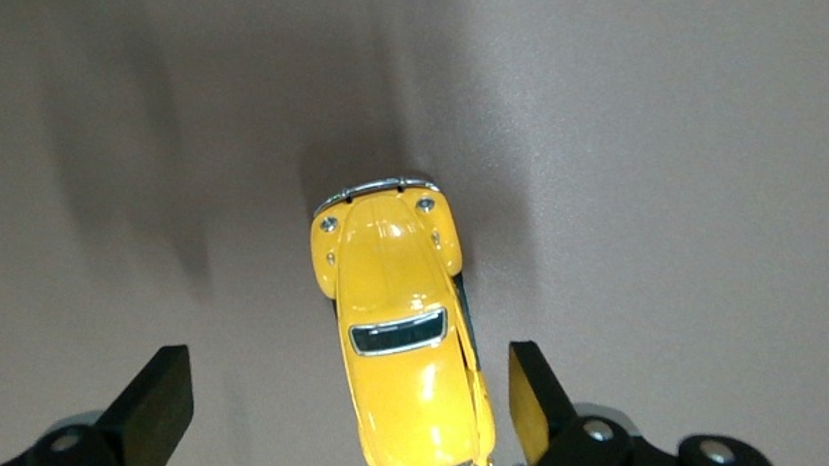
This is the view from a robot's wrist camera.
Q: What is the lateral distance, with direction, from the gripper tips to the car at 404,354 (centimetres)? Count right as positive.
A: +1.5
